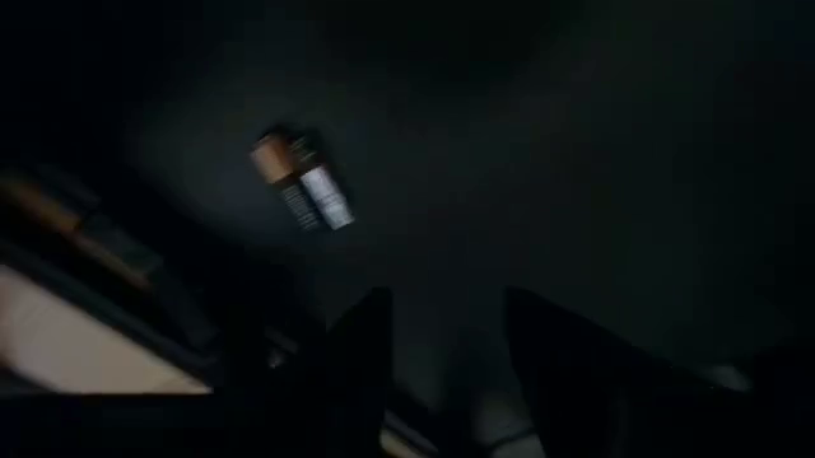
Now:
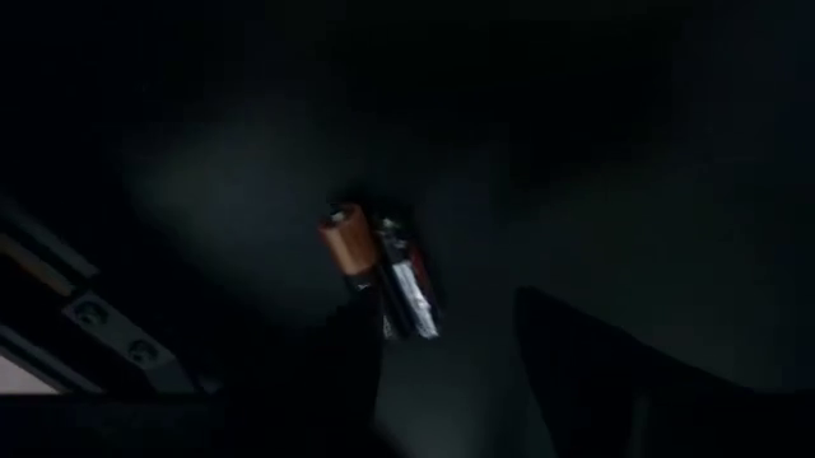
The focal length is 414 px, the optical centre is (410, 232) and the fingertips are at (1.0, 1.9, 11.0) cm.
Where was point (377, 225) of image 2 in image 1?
[290, 144]
